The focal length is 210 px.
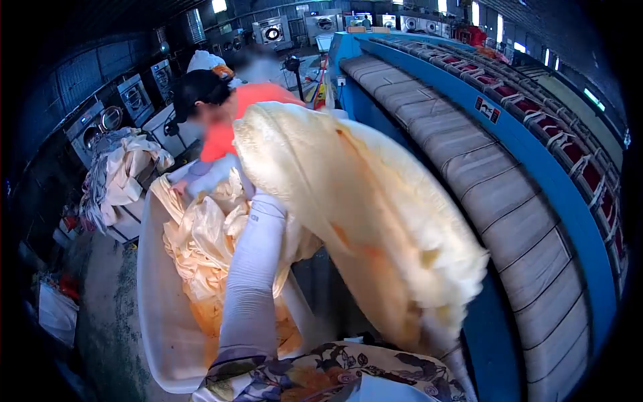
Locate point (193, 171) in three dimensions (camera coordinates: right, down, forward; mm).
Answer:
(-732, -145, 979)

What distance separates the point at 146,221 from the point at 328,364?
1.222 metres

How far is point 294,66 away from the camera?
5.638 feet

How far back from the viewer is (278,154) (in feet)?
0.861

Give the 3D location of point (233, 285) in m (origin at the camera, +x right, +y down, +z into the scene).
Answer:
(-0.142, 0.139, 0.280)

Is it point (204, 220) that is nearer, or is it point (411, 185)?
point (411, 185)

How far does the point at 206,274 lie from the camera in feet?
2.891

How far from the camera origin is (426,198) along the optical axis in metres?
0.276

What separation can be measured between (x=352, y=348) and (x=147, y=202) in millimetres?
1337

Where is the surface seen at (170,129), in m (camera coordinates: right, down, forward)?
(-0.594, -0.263, 0.600)

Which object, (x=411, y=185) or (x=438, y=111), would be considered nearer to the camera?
(x=411, y=185)

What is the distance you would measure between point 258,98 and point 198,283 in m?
0.969

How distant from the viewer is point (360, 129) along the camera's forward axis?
36.1cm

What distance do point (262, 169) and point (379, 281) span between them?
269 millimetres

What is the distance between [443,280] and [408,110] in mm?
898

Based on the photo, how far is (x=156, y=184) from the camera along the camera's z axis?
1002 millimetres

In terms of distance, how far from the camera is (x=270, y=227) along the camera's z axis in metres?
0.317

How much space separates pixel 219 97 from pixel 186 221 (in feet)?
2.380

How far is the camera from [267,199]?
32.8 centimetres

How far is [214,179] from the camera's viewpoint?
115.6cm
